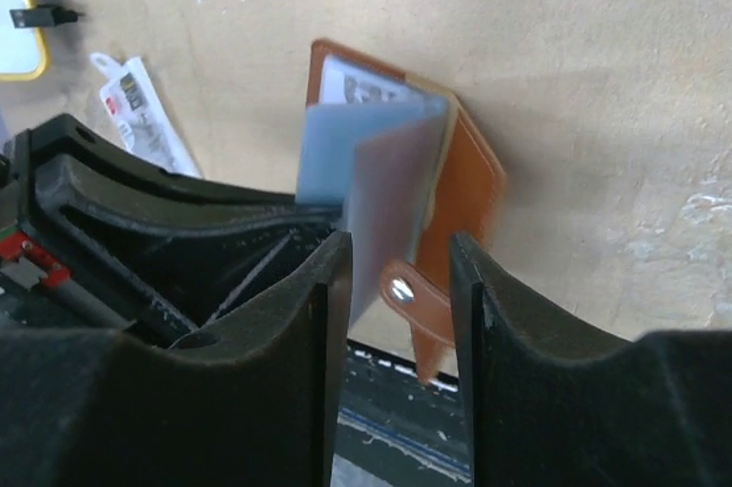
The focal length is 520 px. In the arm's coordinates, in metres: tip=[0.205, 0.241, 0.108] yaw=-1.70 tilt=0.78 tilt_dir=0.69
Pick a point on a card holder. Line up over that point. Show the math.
Card holder: at (393, 148)
Where the gripper would land: (534, 153)
Offset right in the image ≈ -0.038 m
Offset up in the image ≈ 0.008 m
Image right, in the arm's axes = (cos(yaw), sin(yaw)) = (cos(-1.70), sin(-1.70)) = (-0.129, -0.992)
Image up, in the arm's axes = (-sin(yaw), cos(yaw)) = (0.992, -0.129)
Move = offset right · image right + offset up · image up = -0.038 · (-0.129, -0.992) + 0.008 · (0.992, -0.129) = (0.013, 0.037) m
Goal = tip + move = (0.205, 0.241) + (0.013, 0.037) = (0.218, 0.278) m
Distance to move = √(0.013² + 0.037²) = 0.039 m
Lined up before moving (within 0.02 m)? 0.039 ≥ 0.02, so no
